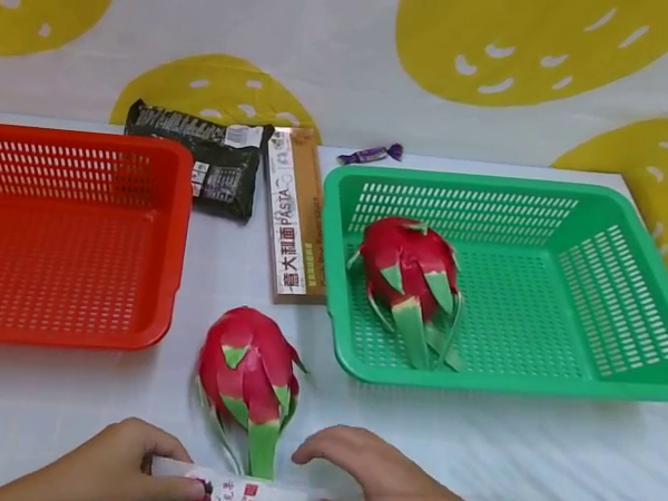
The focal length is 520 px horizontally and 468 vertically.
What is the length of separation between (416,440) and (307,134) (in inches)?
17.25

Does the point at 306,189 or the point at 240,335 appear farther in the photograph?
the point at 306,189

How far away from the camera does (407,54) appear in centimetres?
61.8

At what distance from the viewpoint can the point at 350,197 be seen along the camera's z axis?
0.600m

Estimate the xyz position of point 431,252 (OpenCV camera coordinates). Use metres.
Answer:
(0.096, 0.002, 0.551)

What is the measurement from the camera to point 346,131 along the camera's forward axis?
724 mm

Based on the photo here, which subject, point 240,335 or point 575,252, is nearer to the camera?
point 240,335

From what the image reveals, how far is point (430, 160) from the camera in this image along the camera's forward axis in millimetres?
778

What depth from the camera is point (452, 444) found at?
0.554 m

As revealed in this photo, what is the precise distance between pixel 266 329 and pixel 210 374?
0.231 ft

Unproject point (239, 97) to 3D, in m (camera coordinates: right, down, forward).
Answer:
(-0.124, -0.226, 0.669)

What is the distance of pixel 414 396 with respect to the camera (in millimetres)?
566

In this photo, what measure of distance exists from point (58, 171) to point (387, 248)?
40.5 centimetres

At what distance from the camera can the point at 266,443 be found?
0.456m

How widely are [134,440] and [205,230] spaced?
313 mm

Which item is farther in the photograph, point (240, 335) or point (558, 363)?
point (558, 363)

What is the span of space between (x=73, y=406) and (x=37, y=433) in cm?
4.0

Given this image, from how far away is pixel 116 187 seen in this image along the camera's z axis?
60.2 centimetres

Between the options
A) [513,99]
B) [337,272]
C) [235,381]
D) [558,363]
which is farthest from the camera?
[513,99]

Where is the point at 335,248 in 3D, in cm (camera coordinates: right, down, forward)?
(0.0, -0.3, 51.0)

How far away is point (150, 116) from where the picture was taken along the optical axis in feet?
2.098

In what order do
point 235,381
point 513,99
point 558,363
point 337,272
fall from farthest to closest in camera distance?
point 513,99
point 558,363
point 337,272
point 235,381

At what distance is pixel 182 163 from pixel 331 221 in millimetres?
171
